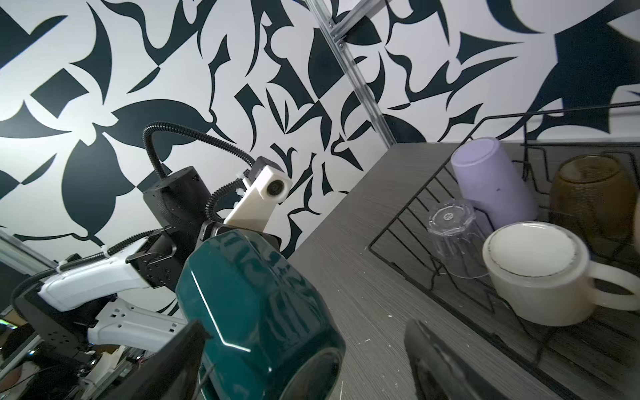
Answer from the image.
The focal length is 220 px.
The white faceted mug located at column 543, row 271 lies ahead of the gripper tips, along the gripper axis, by 108 mm.
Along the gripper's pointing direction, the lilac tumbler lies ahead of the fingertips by 231 mm.
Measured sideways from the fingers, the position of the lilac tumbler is 266 mm right.
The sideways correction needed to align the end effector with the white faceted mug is 242 mm right.
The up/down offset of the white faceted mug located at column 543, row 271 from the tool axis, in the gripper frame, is 72 mm down.
